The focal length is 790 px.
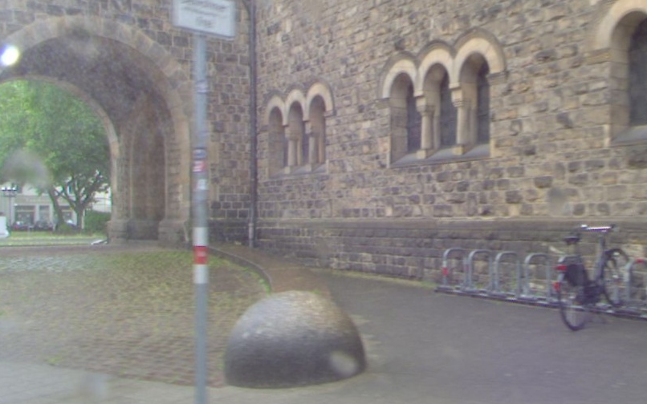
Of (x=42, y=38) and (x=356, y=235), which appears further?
(x=42, y=38)

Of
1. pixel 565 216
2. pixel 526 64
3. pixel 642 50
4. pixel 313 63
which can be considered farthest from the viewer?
pixel 313 63

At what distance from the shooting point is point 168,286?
13415mm

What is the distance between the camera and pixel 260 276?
45.8 ft

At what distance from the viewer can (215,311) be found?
10810 mm

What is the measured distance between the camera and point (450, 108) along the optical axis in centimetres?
1407

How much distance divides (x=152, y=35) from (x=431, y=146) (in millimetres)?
8113

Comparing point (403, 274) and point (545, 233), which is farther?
point (403, 274)

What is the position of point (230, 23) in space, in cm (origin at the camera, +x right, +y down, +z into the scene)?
(-51, -96, 450)

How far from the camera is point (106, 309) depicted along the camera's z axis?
1128cm

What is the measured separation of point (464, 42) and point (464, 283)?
385 centimetres

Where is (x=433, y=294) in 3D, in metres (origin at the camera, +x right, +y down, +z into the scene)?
(1.73, 1.39, 12.20)

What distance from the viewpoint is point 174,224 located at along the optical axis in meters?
20.1

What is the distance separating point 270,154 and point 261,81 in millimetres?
1848

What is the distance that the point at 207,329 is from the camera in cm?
959

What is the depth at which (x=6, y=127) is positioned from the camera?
71462 millimetres

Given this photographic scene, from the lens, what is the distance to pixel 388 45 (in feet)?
49.2

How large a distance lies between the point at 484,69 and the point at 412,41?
1.69 meters

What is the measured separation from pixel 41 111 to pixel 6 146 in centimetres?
446

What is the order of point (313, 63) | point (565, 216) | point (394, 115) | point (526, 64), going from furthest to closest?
point (313, 63)
point (394, 115)
point (526, 64)
point (565, 216)

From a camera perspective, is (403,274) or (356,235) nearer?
(403,274)

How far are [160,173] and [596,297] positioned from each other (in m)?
16.8

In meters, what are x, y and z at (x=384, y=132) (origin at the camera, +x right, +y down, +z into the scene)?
(1.19, -1.29, 15.11)
